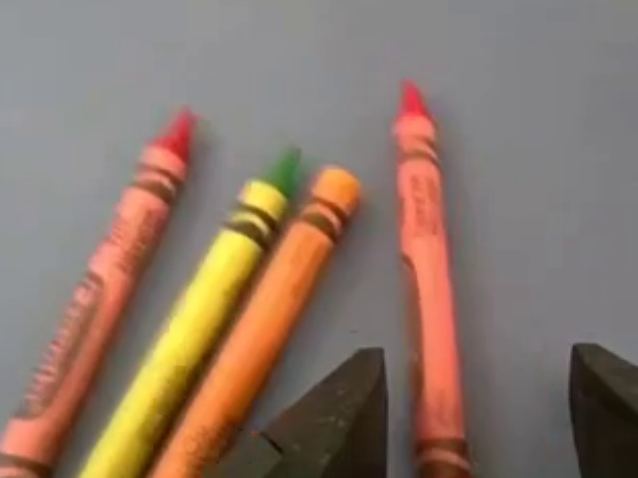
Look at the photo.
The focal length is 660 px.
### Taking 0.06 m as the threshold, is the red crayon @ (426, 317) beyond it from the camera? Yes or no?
Yes.

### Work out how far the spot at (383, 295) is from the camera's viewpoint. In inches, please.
4.9 in.

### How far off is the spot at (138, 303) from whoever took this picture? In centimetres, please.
13.7 cm.

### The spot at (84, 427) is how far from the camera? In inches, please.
4.9 in.

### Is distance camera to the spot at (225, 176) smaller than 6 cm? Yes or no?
No.

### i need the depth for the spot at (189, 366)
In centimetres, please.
12.0 cm.

